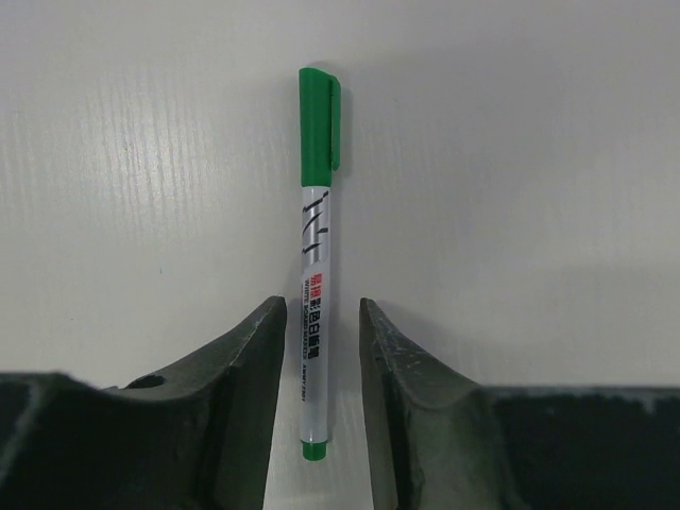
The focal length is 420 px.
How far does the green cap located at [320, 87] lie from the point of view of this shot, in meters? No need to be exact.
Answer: 0.15 meters
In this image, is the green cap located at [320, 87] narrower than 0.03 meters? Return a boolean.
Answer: true
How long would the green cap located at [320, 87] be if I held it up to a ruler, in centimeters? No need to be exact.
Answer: 4 centimeters
